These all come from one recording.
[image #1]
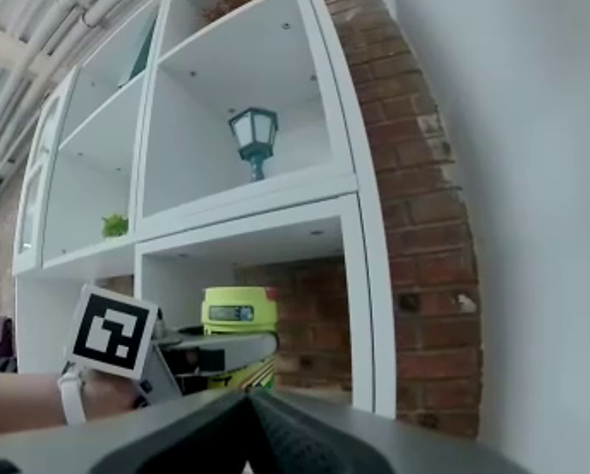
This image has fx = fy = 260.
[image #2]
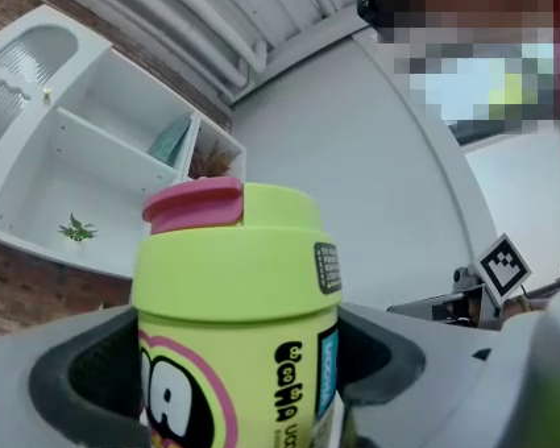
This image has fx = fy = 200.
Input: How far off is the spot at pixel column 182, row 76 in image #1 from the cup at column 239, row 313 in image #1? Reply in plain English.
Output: Straight-line distance, the cup at column 239, row 313 in image #1 to the spot at pixel column 182, row 76 in image #1: 0.440 m.
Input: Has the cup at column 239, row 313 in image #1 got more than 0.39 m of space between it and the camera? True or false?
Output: false
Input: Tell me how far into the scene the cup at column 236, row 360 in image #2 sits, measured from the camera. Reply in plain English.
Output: The cup at column 236, row 360 in image #2 has a depth from the camera of 0.060 m.
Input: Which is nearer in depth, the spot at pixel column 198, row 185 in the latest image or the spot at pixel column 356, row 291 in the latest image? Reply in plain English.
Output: For the spot at pixel column 198, row 185 in the latest image versus the spot at pixel column 356, row 291 in the latest image, closer to the camera is the spot at pixel column 198, row 185 in the latest image.
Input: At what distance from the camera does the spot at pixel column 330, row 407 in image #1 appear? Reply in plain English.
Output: In camera coordinates, the spot at pixel column 330, row 407 in image #1 has a depth of 0.085 m.
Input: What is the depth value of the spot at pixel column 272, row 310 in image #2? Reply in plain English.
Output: The image puts the spot at pixel column 272, row 310 in image #2 at a depth of 0.064 m.
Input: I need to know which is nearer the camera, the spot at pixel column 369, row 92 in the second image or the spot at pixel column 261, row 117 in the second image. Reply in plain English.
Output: Of the spot at pixel column 369, row 92 in the second image and the spot at pixel column 261, row 117 in the second image, the one in front from the camera's view is the spot at pixel column 369, row 92 in the second image.
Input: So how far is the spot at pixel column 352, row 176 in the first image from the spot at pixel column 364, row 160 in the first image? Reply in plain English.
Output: The distance of the spot at pixel column 352, row 176 in the first image from the spot at pixel column 364, row 160 in the first image is about 0.017 m.
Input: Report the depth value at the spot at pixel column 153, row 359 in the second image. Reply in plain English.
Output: The camera is separated from the spot at pixel column 153, row 359 in the second image by 0.064 m.
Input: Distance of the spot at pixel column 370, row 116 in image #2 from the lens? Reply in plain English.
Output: The image puts the spot at pixel column 370, row 116 in image #2 at a depth of 0.857 m.
